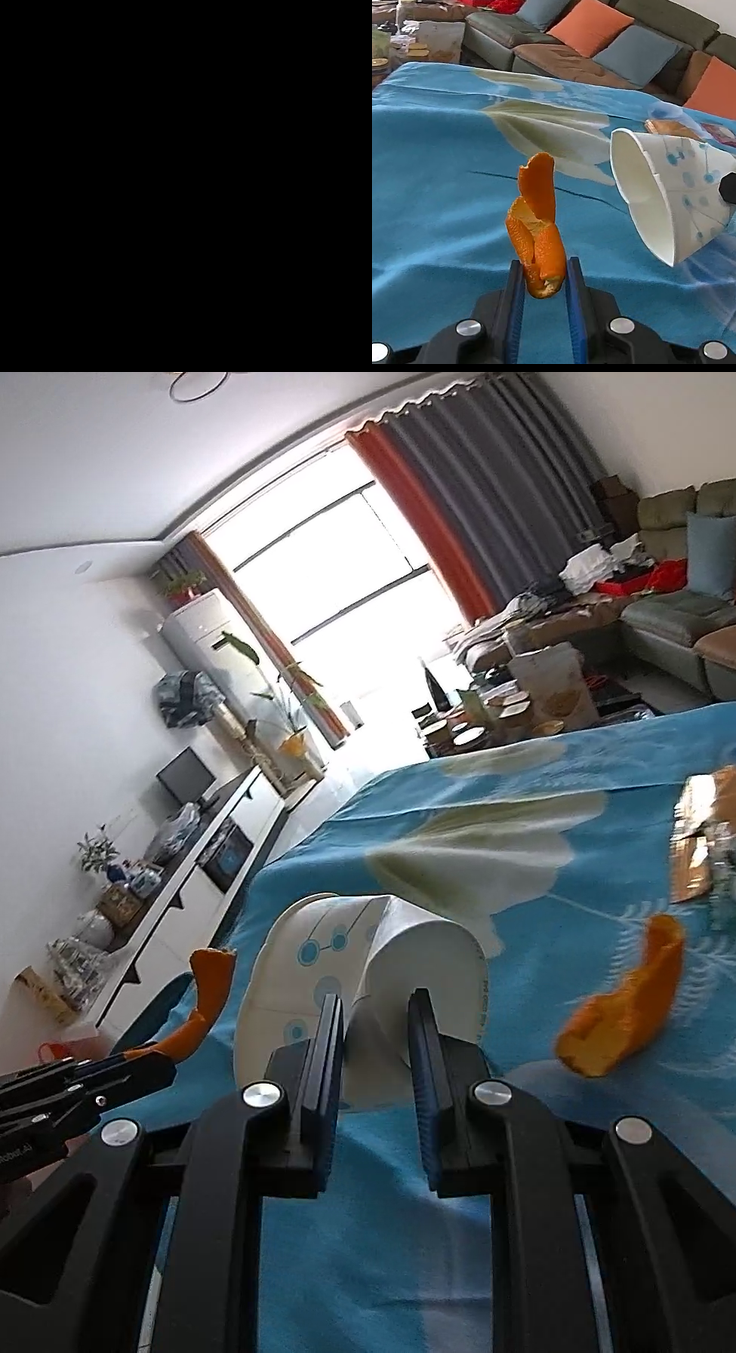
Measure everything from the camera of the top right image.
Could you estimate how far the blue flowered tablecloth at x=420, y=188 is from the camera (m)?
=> Depth: 0.21 metres.
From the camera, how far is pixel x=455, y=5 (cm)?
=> The camera is 204 centimetres from pixel x=455, y=5.
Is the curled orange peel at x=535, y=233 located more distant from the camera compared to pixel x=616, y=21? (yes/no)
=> no
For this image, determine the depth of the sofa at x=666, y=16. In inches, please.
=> The depth is 63 inches.
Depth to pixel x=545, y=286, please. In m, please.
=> Roughly 0.12 metres from the viewpoint.
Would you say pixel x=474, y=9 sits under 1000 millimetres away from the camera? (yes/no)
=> no
